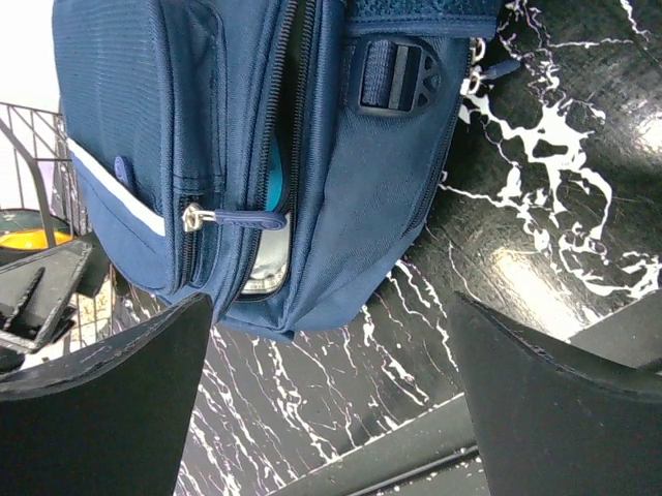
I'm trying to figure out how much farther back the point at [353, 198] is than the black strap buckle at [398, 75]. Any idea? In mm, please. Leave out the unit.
33
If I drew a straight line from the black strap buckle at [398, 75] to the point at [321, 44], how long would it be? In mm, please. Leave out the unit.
34
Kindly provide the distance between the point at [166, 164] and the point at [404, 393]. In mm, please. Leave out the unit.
253
